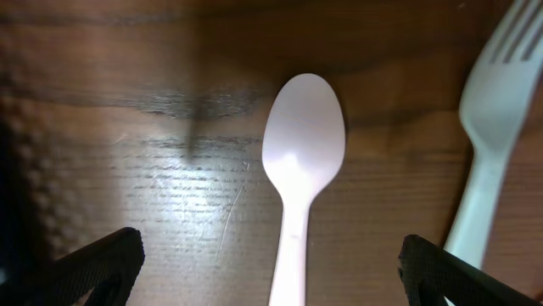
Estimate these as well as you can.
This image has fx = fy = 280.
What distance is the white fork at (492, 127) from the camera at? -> around 11.5 cm
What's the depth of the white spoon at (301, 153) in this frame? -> around 11.9 cm
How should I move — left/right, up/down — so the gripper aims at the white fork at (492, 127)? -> right: 9.5 cm and up: 3.2 cm
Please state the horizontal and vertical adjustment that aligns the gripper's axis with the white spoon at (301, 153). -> right: 1.4 cm and up: 2.1 cm
